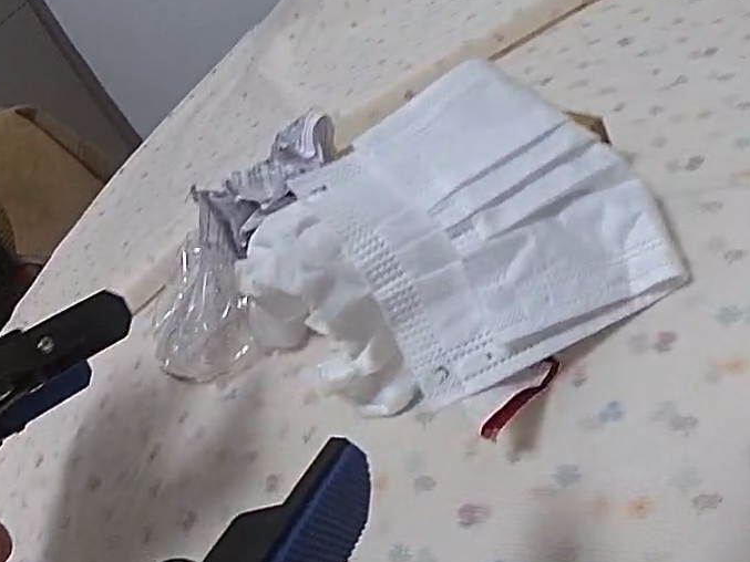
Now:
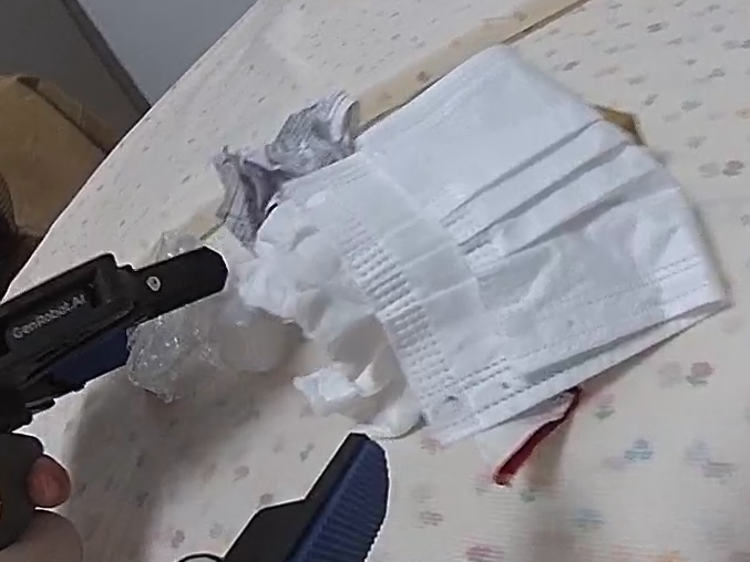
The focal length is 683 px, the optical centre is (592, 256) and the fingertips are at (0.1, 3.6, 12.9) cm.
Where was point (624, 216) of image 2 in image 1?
[592, 204]
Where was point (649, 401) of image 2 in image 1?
[620, 368]
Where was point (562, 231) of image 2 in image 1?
[537, 218]
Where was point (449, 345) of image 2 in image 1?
[437, 321]
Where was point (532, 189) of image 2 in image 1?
[510, 181]
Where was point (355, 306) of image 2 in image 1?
[355, 287]
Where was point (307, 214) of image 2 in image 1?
[308, 207]
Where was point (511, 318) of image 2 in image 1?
[493, 294]
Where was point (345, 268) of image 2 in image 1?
[345, 252]
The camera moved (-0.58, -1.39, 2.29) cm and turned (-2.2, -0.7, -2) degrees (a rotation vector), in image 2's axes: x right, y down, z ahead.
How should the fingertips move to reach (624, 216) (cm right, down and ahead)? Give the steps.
In image 1: (592, 204)
Lens distortion: small
With the camera's turn undone = (592, 204) rotated by (2.2, 0.7, 2) degrees = (603, 178)
Shift in y = 178 - 216 = -38 px
Pixels from centre = 178 - 256 = -78 px
Depth = (focal length * move down - pixels from centre * move ahead) / shift = (683 * (-1.39) - (-78) * 2.29) / (-38) = (-949.37 - (-178.62)) / (-38) = -770.75 / (-38) = 20.3 cm
Right of the camera = (x - centre x) * depth / focal length = (624 - 592) * 20.3 / 683 = 1.0 cm
Down from the camera = (y - centre y) * depth / focal length = (216 - 256) * 20.3 / 683 = -1.2 cm
Offset = (right, down, depth) - fingertips = (1.0, -1.2, 20.3) - (0.1, 3.6, 12.9) = (0.9, -4.8, 7.4) cm
Would closing now pinch that exact spot? no
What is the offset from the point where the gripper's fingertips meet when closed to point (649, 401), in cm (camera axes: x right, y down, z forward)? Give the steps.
In image 1: (620, 368)
Lens distortion: small
With the camera's turn undone = (620, 368) rotated by (2.2, 0.7, 2) degrees = (625, 342)
Shift in y = 342 - 401 = -59 px
Pixels from centre = 342 - 256 = 86 px
Depth = (focal length * move down - pixels from centre * move ahead) / shift = (683 * (-1.39) - 86 * 2.29) / (-59) = (-949.37 - 196.94) / (-59) = -1146.31 / (-59) = 19.4 cm
Right of the camera = (x - centre x) * depth / focal length = (649 - 592) * 19.4 / 683 = 1.6 cm
Down from the camera = (y - centre y) * depth / focal length = (401 - 256) * 19.4 / 683 = 4.1 cm
Offset = (right, down, depth) - fingertips = (1.6, 4.1, 19.4) - (0.1, 3.6, 12.9) = (1.5, 0.5, 6.5) cm
Would closing now pinch that exact spot? no
